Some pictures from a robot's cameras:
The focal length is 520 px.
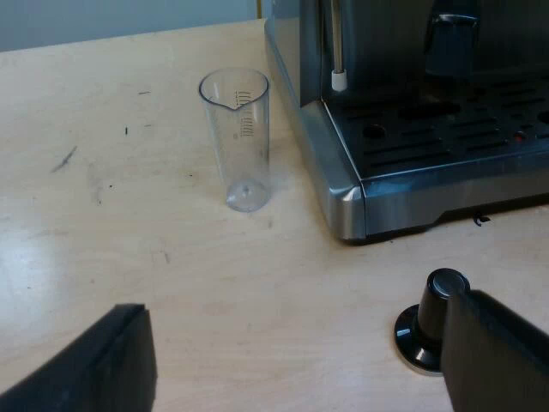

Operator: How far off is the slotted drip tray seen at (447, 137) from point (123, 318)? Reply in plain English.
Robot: About 36.7 centimetres.
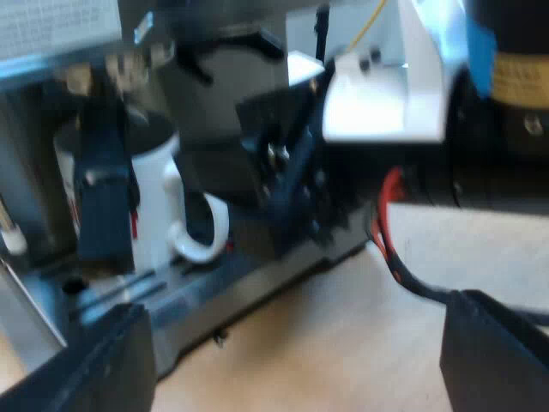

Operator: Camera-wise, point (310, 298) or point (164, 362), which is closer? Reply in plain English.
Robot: Closer: point (164, 362)
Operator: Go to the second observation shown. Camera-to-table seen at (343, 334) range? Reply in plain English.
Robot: It's 42.0 centimetres away.
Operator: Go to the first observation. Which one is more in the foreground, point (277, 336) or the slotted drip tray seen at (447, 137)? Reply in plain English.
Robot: That would be point (277, 336).
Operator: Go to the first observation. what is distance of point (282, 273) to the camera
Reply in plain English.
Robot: Roughly 40.1 centimetres.
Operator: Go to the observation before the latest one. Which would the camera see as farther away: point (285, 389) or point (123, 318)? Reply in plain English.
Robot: I think point (285, 389).
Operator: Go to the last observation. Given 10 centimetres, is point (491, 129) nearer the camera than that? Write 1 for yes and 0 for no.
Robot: 0
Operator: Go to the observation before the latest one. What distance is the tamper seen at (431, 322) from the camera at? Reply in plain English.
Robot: It's roughly 32.3 centimetres from the lens.
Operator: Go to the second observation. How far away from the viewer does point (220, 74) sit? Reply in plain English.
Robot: I'd say 44.0 centimetres.
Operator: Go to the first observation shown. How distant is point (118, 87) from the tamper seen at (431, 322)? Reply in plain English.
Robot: That's roughly 43.2 centimetres.
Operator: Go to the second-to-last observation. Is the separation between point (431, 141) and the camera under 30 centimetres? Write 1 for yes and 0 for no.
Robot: 0
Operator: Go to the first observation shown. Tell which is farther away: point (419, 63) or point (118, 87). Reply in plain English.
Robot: Point (118, 87) is deeper.
